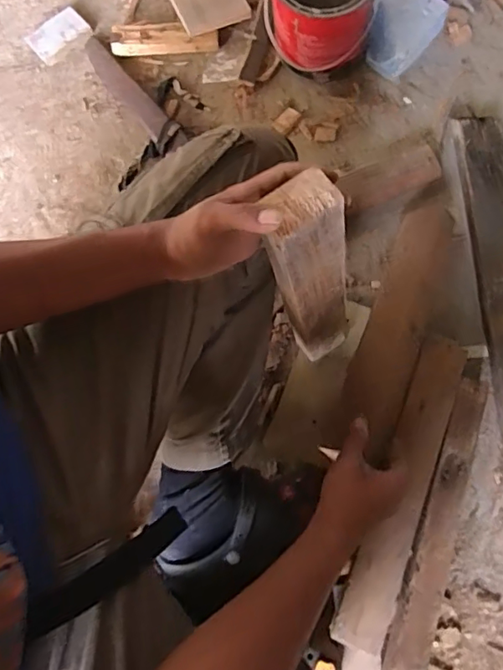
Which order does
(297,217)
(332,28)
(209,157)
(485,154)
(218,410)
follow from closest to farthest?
1. (297,217)
2. (209,157)
3. (218,410)
4. (332,28)
5. (485,154)

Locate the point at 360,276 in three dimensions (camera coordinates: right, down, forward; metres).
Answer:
(0.163, -0.090, 0.773)

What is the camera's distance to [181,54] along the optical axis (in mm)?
840

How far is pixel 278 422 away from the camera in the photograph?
0.744 meters

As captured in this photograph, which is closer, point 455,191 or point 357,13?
point 357,13

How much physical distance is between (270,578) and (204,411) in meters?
0.204

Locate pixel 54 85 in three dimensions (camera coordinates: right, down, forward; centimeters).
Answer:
(-33.0, -42.0, 85.1)

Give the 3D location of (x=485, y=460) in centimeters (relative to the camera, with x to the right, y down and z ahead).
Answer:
(31.8, 16.5, 72.5)

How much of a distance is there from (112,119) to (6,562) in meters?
0.697

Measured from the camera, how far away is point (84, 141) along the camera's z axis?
83.7 cm

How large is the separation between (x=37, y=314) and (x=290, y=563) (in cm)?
29.4

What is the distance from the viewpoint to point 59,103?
84.6cm

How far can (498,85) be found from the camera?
2.632ft

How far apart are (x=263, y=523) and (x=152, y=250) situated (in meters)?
0.384

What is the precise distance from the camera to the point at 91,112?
84.1 centimetres

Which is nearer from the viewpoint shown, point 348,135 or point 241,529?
point 241,529

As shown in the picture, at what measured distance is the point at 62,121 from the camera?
84.4cm

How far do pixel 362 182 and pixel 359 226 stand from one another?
7.6 cm

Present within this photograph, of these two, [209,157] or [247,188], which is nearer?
[247,188]

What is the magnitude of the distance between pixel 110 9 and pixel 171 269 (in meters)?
0.703

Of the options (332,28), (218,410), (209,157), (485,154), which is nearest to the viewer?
(209,157)

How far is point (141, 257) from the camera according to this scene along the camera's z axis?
1.373ft

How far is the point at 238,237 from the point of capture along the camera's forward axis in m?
0.457
